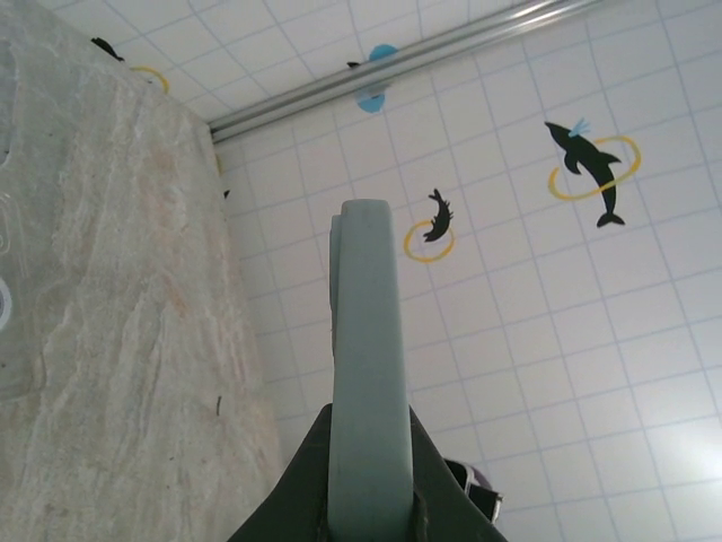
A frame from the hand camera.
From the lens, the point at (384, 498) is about 6.0 cm away.
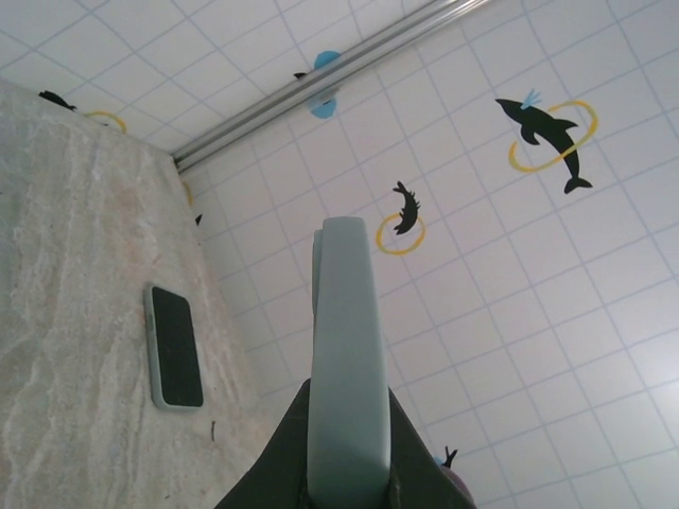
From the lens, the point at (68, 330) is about 38.0 cm away.
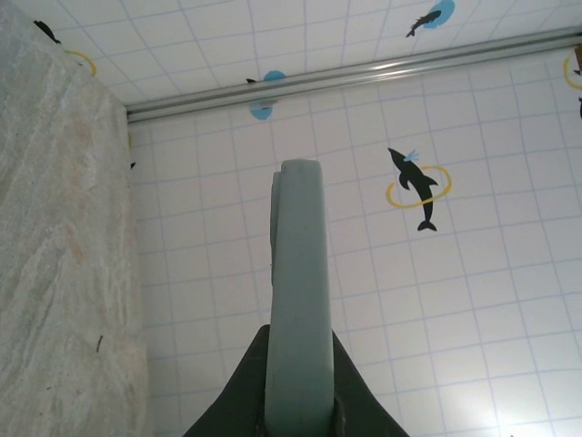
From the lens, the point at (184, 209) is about 74.1 cm away.
